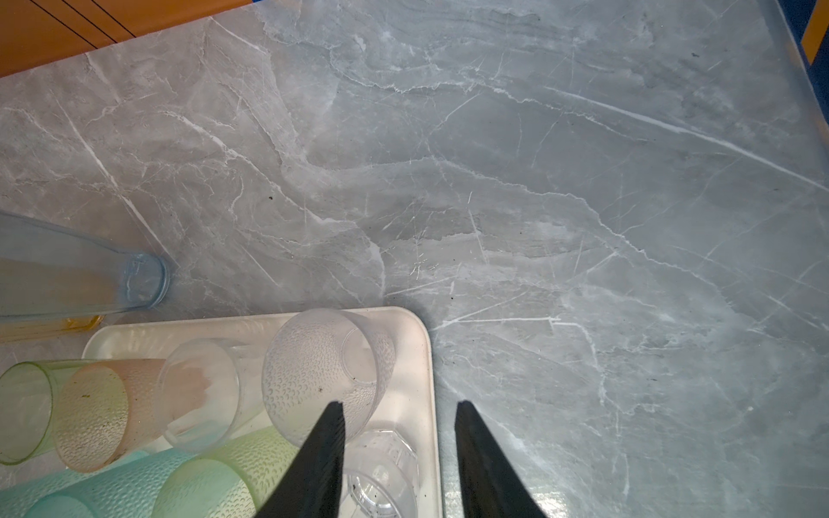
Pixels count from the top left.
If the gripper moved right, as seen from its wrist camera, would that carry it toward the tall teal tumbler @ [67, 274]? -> no
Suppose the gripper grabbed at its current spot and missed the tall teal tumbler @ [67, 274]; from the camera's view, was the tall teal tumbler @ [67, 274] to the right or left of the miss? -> left
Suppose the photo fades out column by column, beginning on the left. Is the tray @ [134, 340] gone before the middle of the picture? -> yes
